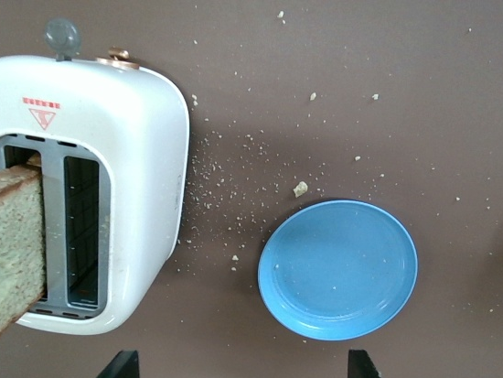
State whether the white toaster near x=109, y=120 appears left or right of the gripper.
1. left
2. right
1
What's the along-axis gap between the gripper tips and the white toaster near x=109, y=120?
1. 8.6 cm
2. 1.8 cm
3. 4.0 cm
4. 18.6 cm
1
